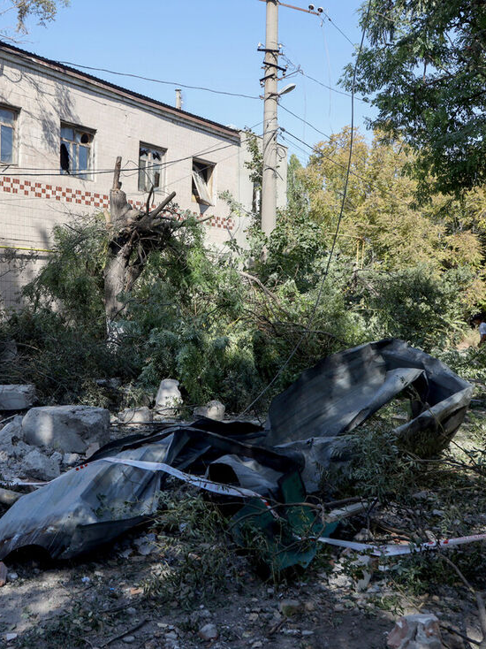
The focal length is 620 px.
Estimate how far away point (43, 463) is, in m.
5.059
